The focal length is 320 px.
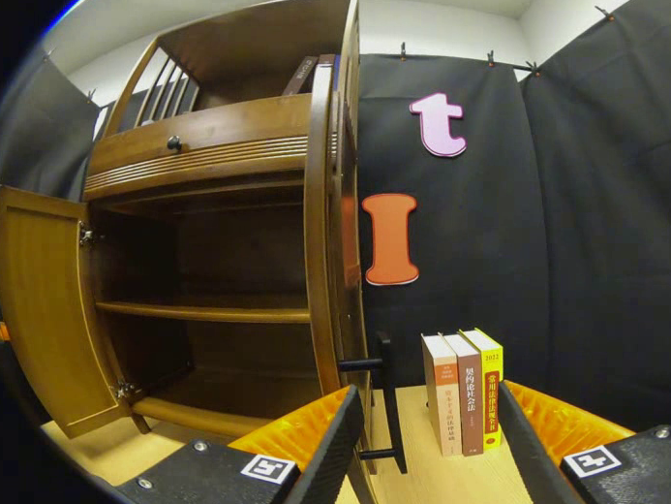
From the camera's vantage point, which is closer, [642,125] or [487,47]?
[642,125]

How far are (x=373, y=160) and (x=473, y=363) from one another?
2.628 ft

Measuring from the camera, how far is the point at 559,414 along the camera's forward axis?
8.3 centimetres

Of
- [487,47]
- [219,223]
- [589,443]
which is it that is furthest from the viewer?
[487,47]

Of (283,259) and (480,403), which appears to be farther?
(283,259)

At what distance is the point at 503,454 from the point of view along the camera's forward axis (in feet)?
1.378

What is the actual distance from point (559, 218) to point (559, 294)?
0.993ft

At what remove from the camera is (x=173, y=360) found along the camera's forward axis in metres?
0.839

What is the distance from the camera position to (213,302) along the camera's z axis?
0.602 m

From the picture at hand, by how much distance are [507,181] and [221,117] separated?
0.923 meters

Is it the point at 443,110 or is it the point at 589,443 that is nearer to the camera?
the point at 589,443

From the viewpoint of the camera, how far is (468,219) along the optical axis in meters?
0.942

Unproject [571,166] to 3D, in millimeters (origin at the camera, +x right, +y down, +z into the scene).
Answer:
(759, -330, 758)

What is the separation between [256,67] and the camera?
2.801ft

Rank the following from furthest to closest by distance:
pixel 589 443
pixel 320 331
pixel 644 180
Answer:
pixel 644 180, pixel 320 331, pixel 589 443

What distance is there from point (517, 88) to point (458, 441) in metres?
1.398

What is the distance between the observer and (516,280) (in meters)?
0.890

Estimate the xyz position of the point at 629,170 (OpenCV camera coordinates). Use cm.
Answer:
(76.4, -25.6, 51.2)

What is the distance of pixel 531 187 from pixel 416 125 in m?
0.489

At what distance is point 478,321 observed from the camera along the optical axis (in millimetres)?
911

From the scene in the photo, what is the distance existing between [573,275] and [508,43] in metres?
1.974

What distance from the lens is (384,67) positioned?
104.0 cm

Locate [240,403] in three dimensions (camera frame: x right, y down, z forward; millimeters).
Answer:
(-261, 411, 656)
